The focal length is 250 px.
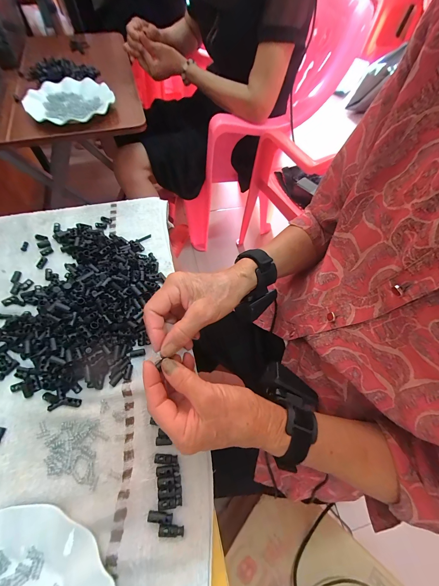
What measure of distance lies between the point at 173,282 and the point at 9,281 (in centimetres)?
28.8

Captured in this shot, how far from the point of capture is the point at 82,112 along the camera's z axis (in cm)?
53.8

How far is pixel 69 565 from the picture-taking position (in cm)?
22.5

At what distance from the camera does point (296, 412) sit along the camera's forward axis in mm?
255

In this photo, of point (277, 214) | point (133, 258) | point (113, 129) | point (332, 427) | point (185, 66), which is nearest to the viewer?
point (332, 427)

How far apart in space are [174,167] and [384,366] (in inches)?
29.70

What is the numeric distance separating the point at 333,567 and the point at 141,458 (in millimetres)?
448

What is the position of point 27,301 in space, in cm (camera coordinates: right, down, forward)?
(-27.7, 1.2, 35.5)

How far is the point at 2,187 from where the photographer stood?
39.64 inches

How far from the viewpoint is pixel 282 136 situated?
0.673m

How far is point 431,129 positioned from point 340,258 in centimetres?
13.5

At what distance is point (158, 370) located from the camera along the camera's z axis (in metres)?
0.258

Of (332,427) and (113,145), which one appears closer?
(332,427)

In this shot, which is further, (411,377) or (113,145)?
(113,145)

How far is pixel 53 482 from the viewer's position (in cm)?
25.7

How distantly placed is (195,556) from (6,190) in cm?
135.7

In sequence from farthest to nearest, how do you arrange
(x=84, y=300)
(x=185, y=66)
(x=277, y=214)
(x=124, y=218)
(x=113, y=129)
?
(x=277, y=214) → (x=185, y=66) → (x=113, y=129) → (x=124, y=218) → (x=84, y=300)

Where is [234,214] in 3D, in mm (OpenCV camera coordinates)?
(73, -382, 1203)

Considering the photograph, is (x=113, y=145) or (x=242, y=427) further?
(x=113, y=145)

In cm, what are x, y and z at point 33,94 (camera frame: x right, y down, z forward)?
(-40.3, -43.1, 53.4)

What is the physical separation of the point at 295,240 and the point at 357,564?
1.893 feet

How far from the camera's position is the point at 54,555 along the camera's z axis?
228 mm

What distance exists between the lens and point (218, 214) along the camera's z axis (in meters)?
1.184
